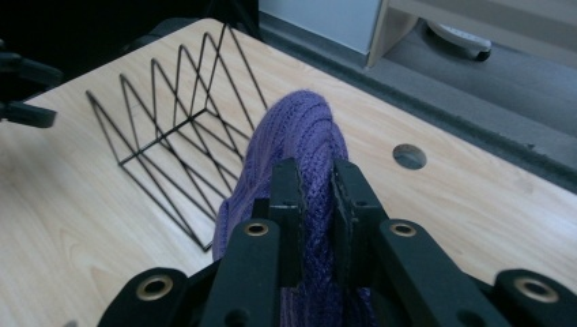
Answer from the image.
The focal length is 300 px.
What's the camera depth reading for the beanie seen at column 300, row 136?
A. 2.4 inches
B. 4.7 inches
B
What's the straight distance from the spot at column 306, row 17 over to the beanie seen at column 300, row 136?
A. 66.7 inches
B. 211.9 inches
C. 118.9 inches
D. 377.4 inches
A
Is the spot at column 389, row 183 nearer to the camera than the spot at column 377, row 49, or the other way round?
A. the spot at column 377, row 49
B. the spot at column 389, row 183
B
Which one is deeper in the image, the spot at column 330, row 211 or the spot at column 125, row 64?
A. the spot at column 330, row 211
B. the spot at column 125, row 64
B
